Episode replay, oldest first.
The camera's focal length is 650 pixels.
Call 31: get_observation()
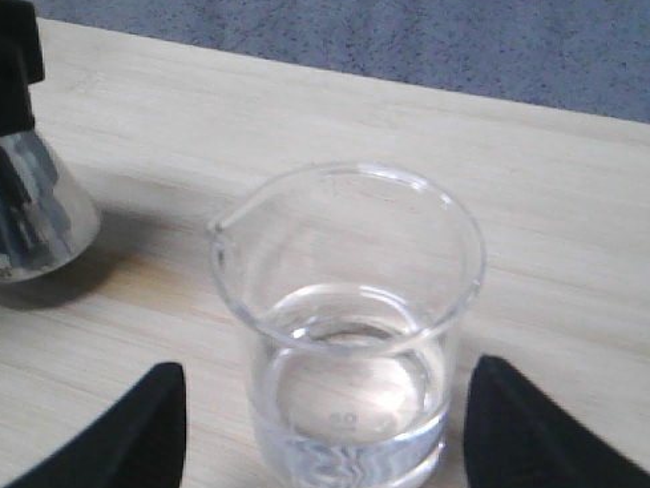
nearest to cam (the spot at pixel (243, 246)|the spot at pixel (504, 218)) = The spot at pixel (243, 246)
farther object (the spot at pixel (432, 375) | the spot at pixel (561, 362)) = The spot at pixel (561, 362)
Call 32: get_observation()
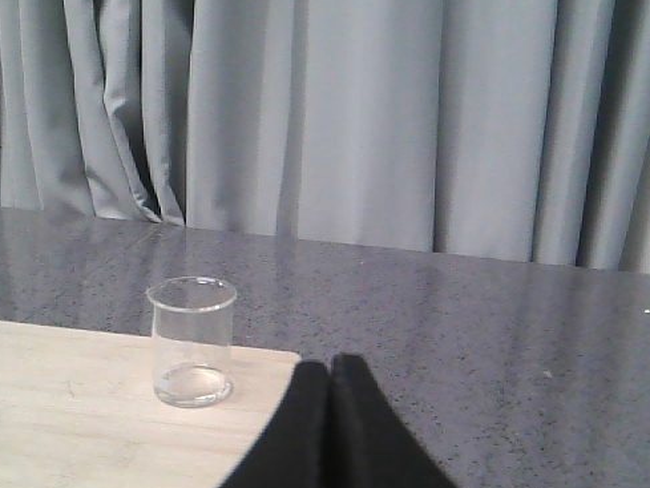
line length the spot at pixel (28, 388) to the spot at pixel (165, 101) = 42.2 cm
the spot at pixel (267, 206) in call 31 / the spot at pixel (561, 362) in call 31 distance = 9.1 cm
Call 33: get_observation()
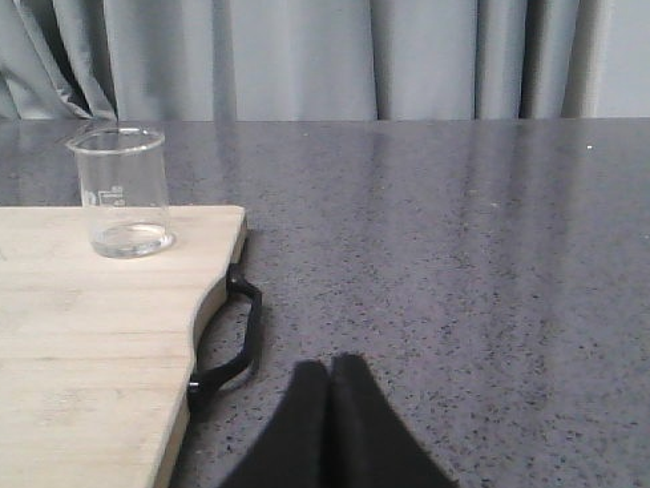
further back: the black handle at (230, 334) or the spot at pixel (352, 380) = The black handle at (230, 334)
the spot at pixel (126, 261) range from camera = 35.5 cm
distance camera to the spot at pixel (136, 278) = 33.3 cm
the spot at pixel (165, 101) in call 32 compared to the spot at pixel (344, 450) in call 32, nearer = The spot at pixel (344, 450) in call 32
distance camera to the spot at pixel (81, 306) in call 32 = 53.6 cm
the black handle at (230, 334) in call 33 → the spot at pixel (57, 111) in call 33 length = 53.1 cm
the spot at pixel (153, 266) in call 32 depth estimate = 63.8 cm
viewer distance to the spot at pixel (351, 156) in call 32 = 74.4 cm
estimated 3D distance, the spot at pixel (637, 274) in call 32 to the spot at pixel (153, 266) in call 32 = 51.9 cm
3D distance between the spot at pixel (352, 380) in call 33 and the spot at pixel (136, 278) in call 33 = 25.1 cm
